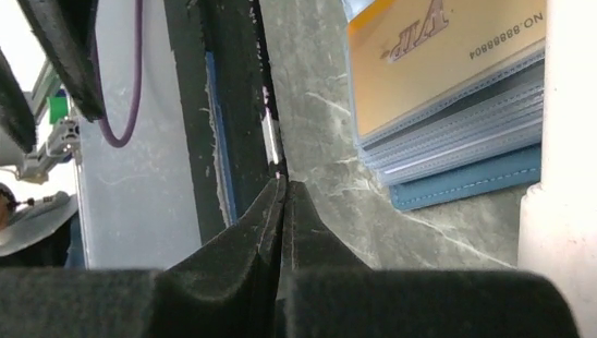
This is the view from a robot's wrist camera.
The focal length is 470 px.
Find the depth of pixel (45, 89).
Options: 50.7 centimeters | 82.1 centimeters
82.1 centimeters
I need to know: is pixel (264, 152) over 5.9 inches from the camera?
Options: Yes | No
Yes
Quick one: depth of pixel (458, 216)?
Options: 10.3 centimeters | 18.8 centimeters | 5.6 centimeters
18.8 centimeters
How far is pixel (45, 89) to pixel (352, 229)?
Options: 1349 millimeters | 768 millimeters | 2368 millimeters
768 millimeters
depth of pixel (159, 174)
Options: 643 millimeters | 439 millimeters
439 millimeters
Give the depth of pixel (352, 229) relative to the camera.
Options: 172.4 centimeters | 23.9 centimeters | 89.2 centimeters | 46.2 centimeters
23.9 centimeters
